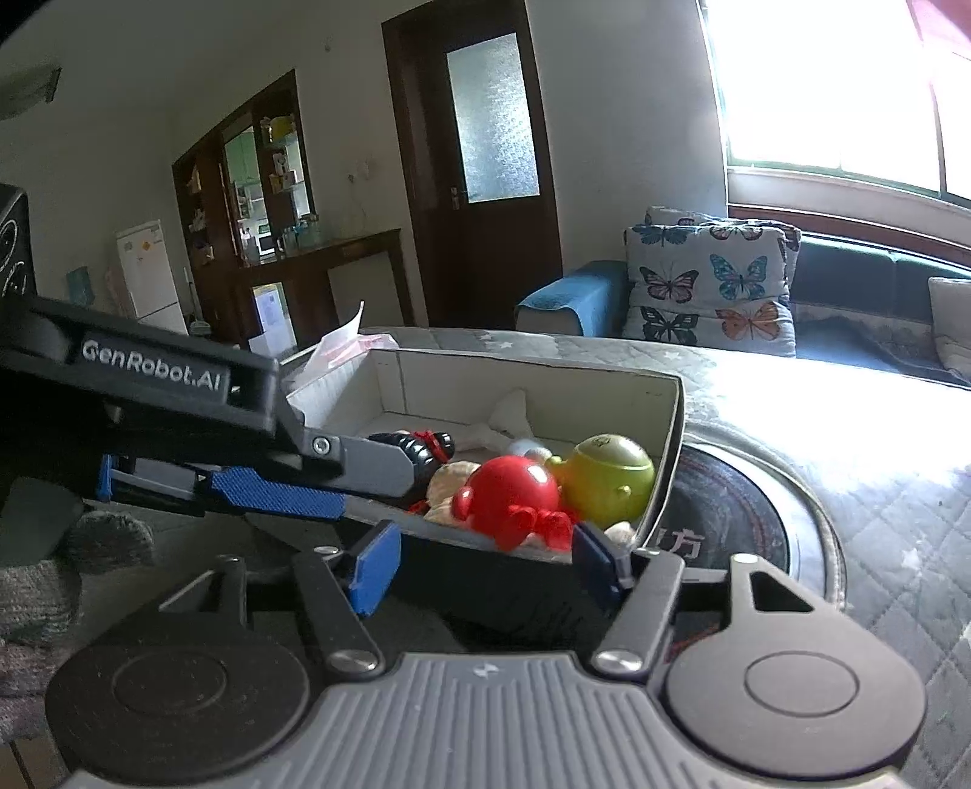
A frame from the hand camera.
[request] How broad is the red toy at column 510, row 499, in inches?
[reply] Looks like 1.9 inches.
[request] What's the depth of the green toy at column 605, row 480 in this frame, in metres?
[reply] Depth: 0.203 metres.
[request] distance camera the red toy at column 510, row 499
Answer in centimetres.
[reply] Its depth is about 19.2 centimetres.
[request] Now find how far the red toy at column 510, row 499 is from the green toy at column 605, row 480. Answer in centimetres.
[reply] Around 4.7 centimetres, point to point.
